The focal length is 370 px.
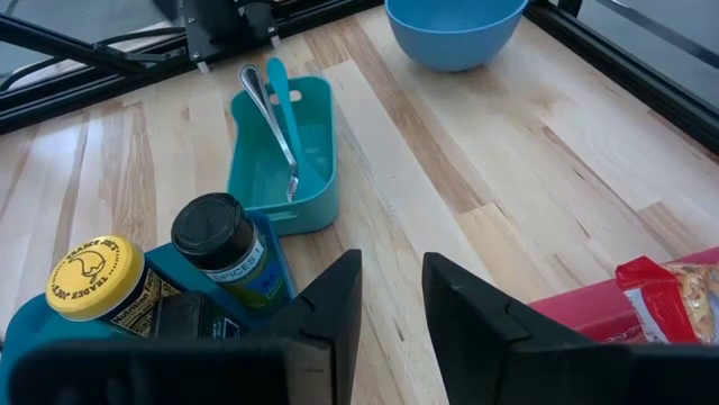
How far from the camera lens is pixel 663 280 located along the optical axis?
0.560ft

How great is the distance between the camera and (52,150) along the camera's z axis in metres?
0.456

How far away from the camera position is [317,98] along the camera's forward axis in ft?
1.237

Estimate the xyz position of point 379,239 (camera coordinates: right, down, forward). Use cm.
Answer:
(1.7, 3.0, 31.4)

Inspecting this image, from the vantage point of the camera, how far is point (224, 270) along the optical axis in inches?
8.73

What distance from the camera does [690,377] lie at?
0.036m

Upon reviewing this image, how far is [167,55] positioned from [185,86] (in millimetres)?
55

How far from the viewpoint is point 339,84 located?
445 millimetres

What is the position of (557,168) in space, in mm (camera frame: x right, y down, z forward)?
(179, -32, 328)

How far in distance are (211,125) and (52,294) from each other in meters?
0.280

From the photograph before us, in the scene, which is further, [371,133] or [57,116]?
[57,116]

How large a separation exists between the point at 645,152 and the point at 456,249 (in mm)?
195

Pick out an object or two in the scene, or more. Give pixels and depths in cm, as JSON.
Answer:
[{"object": "metal utensil", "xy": [257, 90], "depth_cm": 35.7}]

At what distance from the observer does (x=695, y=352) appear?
3.5 cm

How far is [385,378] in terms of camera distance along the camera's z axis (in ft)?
0.825

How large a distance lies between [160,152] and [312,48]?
23.9 cm

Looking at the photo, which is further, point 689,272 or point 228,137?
point 228,137

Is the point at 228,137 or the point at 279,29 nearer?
the point at 228,137
